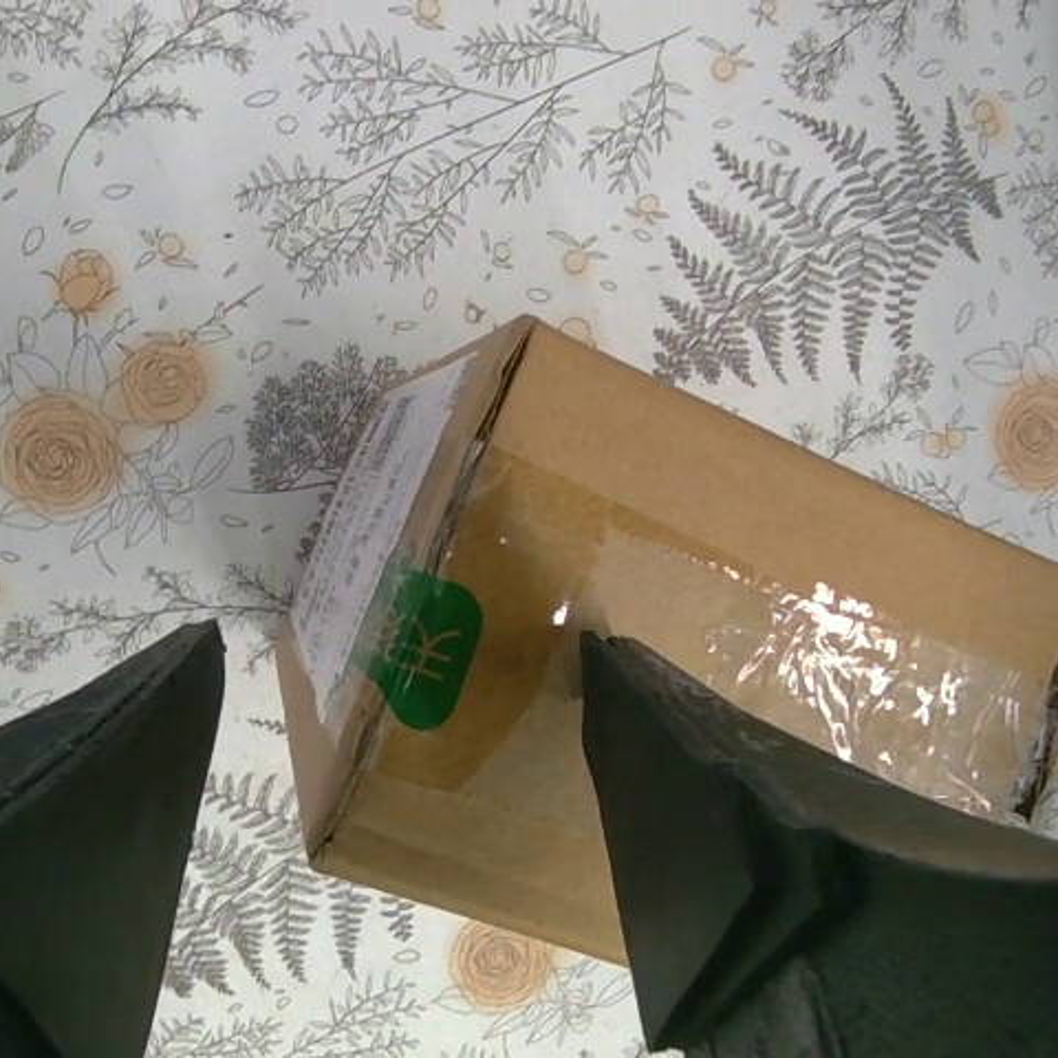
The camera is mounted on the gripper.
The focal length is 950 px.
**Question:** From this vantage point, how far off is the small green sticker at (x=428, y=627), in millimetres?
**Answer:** 145 mm

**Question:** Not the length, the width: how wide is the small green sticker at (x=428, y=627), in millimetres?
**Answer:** 17 mm

